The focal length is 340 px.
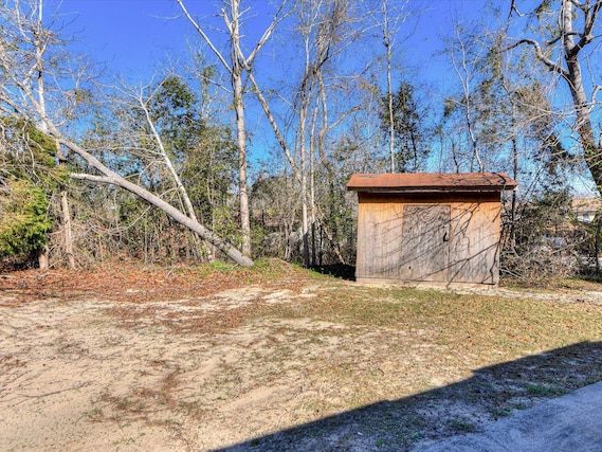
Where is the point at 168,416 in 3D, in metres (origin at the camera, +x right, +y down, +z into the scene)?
(-0.93, 1.34, 2.41)

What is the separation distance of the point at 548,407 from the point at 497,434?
0.63 m

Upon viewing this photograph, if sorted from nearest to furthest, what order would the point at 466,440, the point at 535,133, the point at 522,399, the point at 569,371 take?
the point at 466,440 < the point at 522,399 < the point at 569,371 < the point at 535,133

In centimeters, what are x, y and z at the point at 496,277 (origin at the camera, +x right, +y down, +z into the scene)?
(408, 108, 699)

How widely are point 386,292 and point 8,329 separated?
587 cm

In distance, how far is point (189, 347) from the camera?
3817mm

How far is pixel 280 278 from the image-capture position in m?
8.21

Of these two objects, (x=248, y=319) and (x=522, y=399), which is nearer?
(x=522, y=399)

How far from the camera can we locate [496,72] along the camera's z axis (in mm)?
9629

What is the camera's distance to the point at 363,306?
18.3 ft

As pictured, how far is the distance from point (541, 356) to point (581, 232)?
20.8ft

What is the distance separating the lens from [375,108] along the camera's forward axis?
11.6m

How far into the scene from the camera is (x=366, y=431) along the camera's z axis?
2.15m

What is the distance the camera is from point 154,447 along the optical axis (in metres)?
2.06

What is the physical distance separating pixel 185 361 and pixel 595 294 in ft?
24.0

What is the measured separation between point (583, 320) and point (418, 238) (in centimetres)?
319

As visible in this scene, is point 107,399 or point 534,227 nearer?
point 107,399

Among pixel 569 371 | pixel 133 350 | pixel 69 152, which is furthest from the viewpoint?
pixel 69 152

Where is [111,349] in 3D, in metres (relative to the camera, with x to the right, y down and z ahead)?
(-2.08, 1.36, 3.76)

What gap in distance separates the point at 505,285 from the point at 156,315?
22.7ft

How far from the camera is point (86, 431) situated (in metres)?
2.26

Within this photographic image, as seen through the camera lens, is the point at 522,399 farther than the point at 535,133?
No

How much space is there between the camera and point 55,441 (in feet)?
7.02
